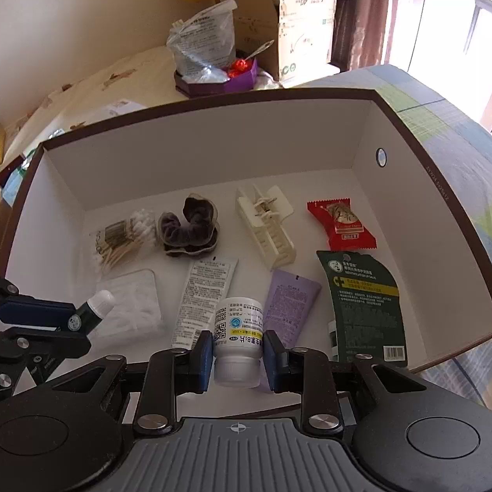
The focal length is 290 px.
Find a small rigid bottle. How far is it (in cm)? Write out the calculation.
Position in the image: (237, 341)
Edges: (236, 387), (239, 296)
Size in the image = √((239 - 236)² + (387 - 296)²) = 91 px
True size ≈ 4.4 cm
Distance = focal length · true size / size in the image = 290 · 4.4 / 91 = 14.0 cm
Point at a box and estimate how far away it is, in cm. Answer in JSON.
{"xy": [200, 154], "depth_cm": 28.5}
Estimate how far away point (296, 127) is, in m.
0.269
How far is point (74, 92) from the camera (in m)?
1.080
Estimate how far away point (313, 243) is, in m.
0.287
